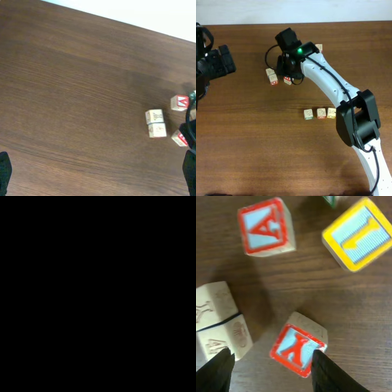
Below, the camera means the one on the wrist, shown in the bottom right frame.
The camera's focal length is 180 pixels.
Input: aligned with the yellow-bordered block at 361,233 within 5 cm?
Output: no
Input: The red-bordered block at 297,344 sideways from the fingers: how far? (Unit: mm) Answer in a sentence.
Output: Compared with the fingertips, the red-bordered block at 297,344 sits off to the side by 18 mm to the right.
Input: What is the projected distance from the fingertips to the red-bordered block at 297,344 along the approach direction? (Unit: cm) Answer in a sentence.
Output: The forward offset of the red-bordered block at 297,344 from the gripper's fingertips along the approach axis is 2.1 cm.
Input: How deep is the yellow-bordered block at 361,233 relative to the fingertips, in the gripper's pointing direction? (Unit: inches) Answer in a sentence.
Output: The forward distance from the fingertips along the gripper's pointing direction to the yellow-bordered block at 361,233 is 1.2 in.
